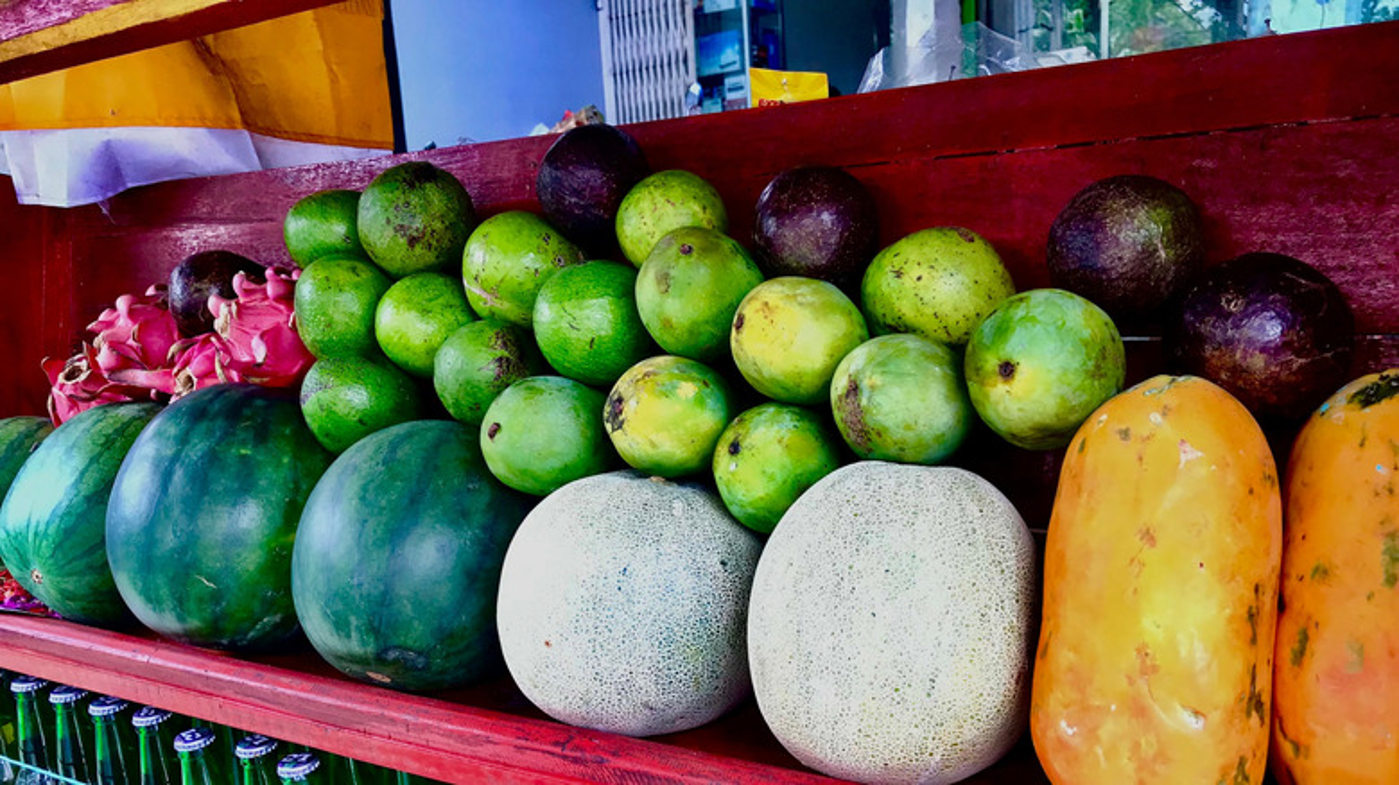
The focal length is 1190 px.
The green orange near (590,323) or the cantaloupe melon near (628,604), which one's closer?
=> The cantaloupe melon
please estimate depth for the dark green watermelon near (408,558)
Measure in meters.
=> 0.833 m
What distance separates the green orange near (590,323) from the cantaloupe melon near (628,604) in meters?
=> 0.232 m
